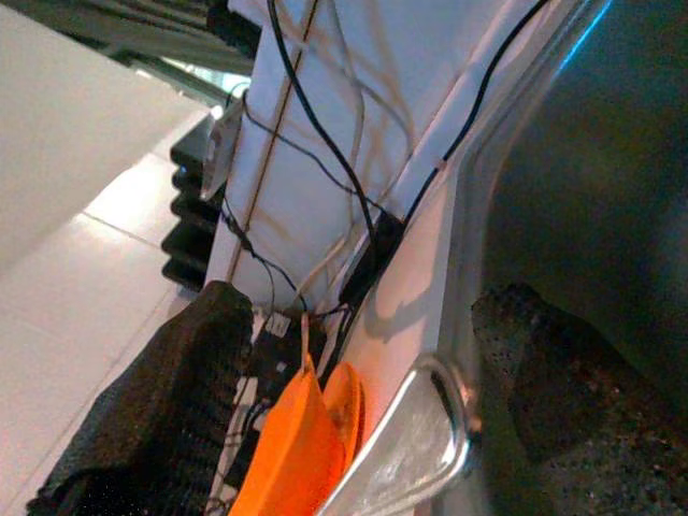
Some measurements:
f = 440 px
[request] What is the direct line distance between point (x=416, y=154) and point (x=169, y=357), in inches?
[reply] 17.9 inches
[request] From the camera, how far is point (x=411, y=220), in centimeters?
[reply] 51.7 centimeters
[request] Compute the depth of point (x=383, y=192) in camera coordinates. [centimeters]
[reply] 54.0 centimeters
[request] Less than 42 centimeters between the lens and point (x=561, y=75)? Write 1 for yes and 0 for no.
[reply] 1
